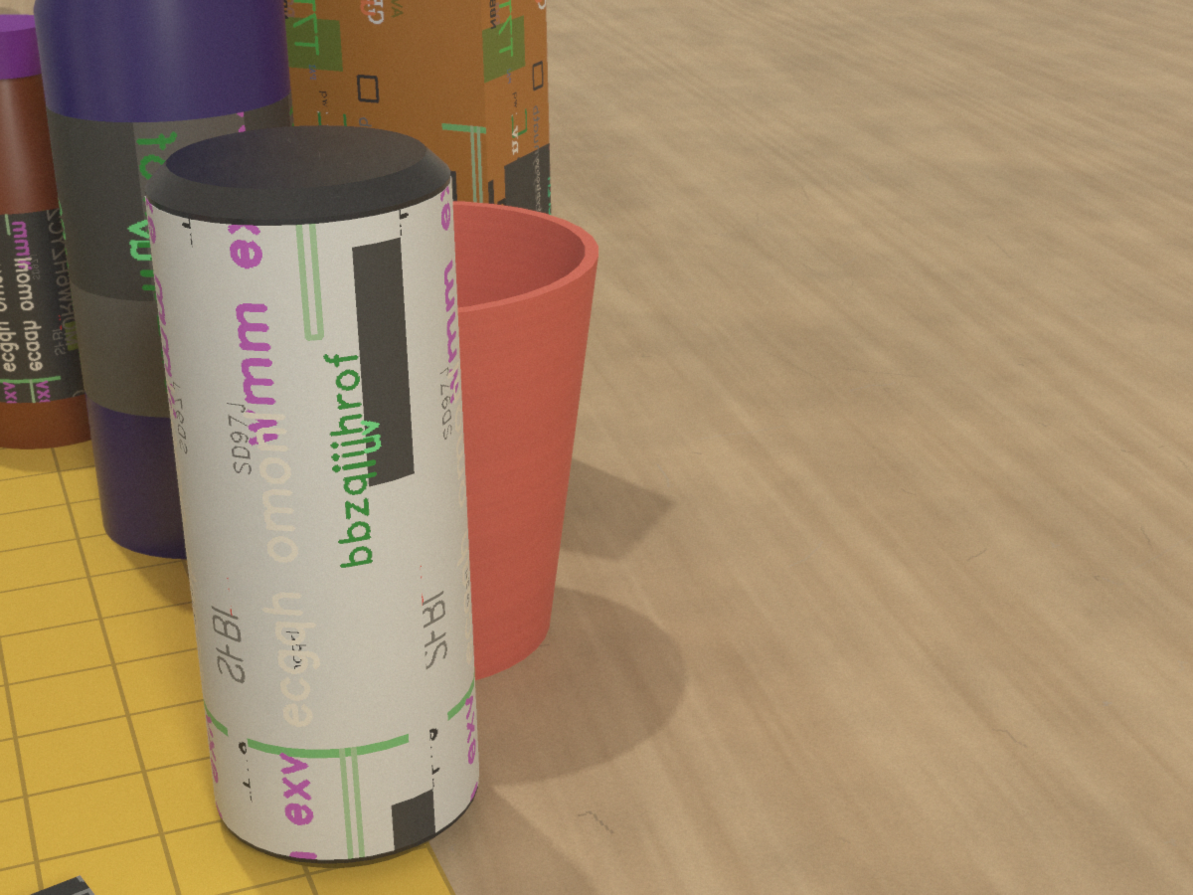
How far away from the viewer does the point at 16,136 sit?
19.89 inches

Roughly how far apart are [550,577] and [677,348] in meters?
0.206

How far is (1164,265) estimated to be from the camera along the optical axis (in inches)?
27.09

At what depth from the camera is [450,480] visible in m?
0.327

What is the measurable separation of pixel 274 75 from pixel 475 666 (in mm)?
153

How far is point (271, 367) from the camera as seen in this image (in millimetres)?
301

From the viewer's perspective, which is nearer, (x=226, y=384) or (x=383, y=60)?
(x=226, y=384)

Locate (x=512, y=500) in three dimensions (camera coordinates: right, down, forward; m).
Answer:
(-0.018, 0.012, 0.391)

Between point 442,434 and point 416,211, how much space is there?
1.67 inches

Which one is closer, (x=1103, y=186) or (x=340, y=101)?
(x=340, y=101)

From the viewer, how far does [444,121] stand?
1.518ft

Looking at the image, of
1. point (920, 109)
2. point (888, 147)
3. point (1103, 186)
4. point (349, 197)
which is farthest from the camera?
point (920, 109)

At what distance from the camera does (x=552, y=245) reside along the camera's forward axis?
42.1 centimetres

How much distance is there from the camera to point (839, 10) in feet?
3.989

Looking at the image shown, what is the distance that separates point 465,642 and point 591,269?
0.090 meters

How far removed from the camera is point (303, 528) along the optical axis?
312mm

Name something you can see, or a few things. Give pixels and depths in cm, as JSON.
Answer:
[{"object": "can", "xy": [321, 483], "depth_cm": 30.9}]

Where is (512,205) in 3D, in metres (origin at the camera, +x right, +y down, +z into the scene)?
(-0.022, -0.065, 0.479)
